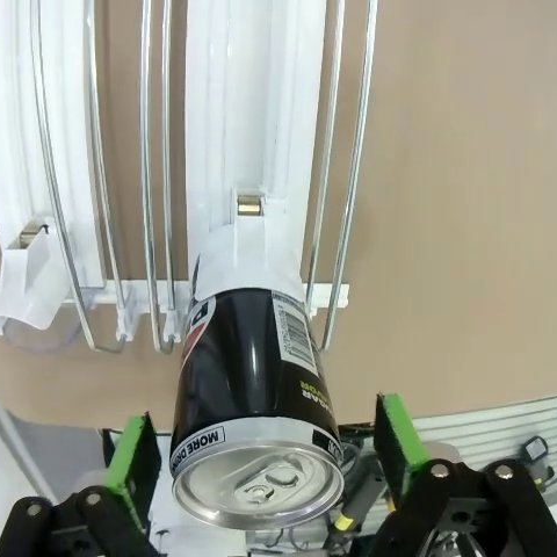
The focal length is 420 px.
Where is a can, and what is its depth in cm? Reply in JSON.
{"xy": [254, 464], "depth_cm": 10.8}
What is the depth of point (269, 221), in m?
0.217
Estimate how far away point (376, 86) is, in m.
0.190
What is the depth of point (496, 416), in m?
0.568
